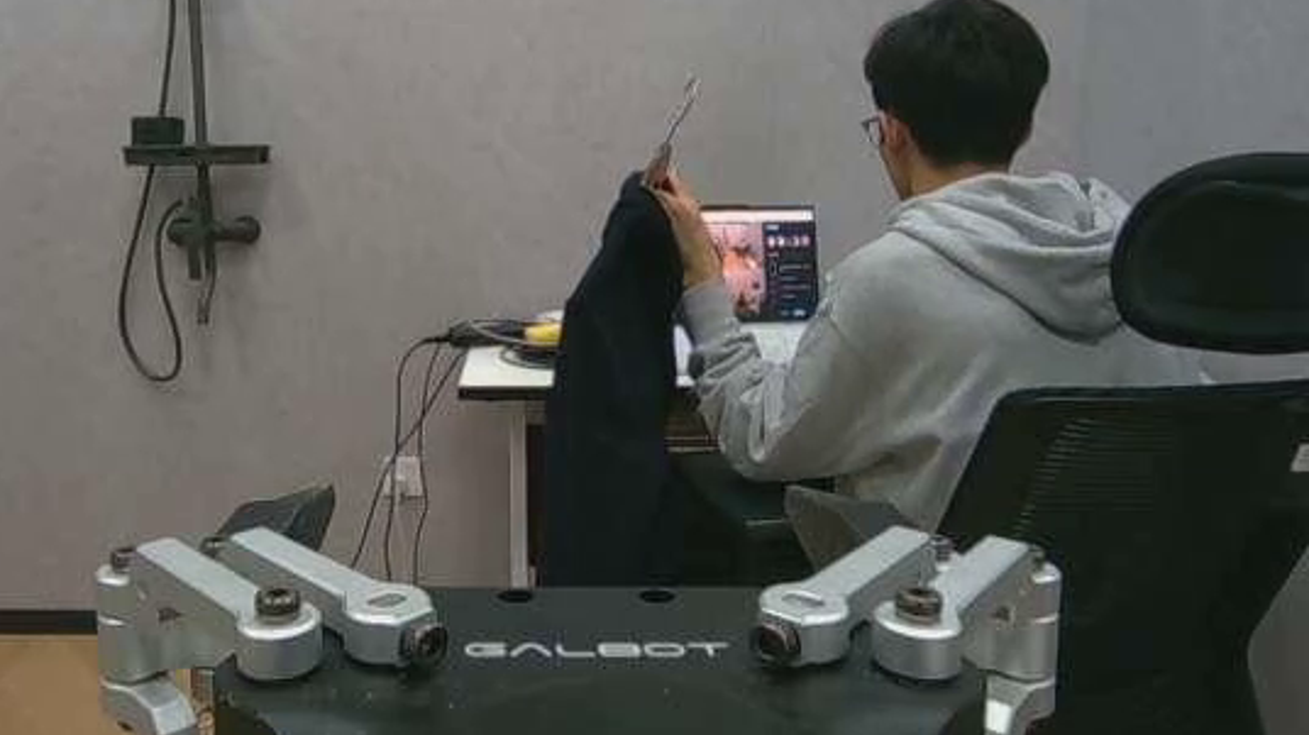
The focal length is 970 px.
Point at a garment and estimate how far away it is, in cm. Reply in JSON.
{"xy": [606, 487], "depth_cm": 108.3}
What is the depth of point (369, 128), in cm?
202.2
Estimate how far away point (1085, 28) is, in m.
1.94
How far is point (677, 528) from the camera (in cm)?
113.7
